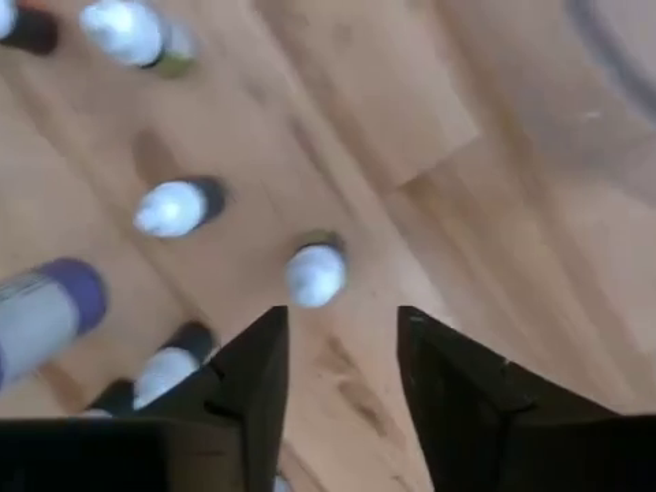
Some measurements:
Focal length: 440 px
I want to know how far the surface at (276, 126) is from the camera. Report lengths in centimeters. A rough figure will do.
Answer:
Close to 17 cm.
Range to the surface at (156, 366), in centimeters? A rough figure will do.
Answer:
The surface at (156, 366) sits about 16 cm away.
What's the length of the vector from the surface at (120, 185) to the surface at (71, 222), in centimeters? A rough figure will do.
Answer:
Just about 3 cm.
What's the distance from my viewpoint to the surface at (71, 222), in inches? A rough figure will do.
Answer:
Its depth is about 7 in.
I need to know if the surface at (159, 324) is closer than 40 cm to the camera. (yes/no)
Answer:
yes
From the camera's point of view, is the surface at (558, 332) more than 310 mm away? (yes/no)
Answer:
no
